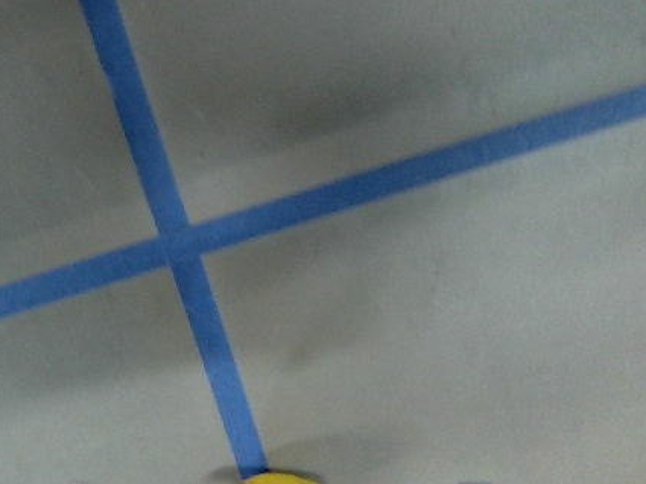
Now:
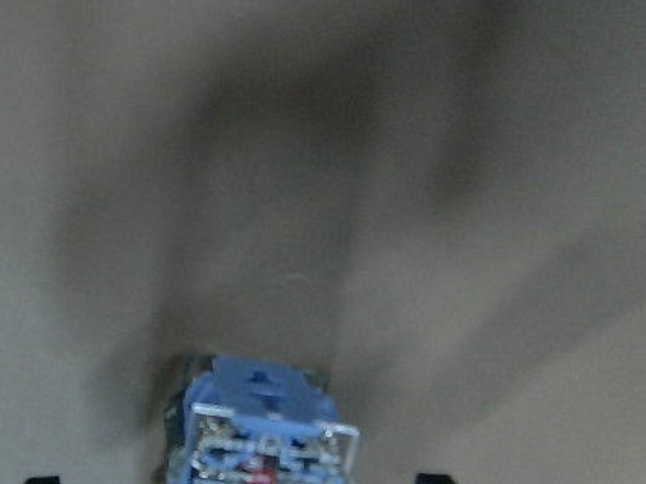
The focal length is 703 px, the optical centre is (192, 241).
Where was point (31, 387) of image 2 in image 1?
out of view
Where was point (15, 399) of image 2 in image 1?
out of view
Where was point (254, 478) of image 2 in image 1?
out of view
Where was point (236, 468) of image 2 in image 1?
out of view
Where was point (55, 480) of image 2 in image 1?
on the gripper
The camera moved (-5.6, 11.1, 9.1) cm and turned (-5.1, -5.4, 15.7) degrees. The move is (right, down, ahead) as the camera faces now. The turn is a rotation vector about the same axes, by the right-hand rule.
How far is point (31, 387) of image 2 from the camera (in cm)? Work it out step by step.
In image 1: out of view, so can't triangulate
Estimated depth ≈ 16.0 cm
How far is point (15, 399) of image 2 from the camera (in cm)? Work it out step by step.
In image 1: out of view, so can't triangulate
Estimated depth ≈ 16.1 cm
